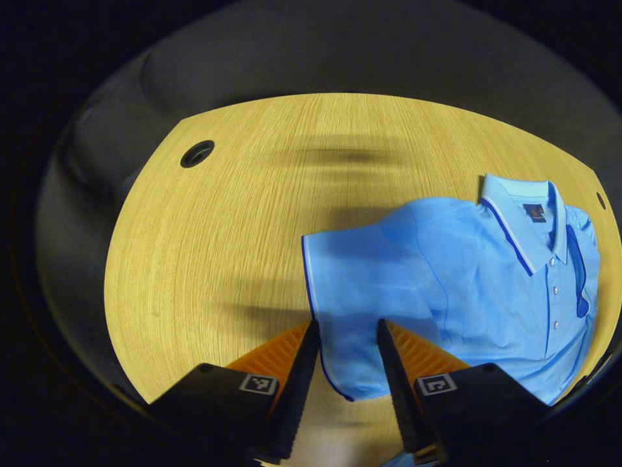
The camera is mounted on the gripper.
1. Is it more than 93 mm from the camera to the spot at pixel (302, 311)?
Yes.
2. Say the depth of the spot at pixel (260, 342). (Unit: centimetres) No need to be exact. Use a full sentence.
Along the camera's viewing axis, the spot at pixel (260, 342) is 14 cm out.
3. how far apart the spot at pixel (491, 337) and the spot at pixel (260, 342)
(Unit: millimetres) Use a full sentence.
The spot at pixel (260, 342) lies at a distance from the spot at pixel (491, 337) of about 188 mm.
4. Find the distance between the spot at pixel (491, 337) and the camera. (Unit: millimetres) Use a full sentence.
Measured from the camera, the spot at pixel (491, 337) is 98 mm away.
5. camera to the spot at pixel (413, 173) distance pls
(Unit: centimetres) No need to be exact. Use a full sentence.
The camera is separated from the spot at pixel (413, 173) by 17 cm.
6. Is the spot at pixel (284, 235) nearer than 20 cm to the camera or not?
Yes.
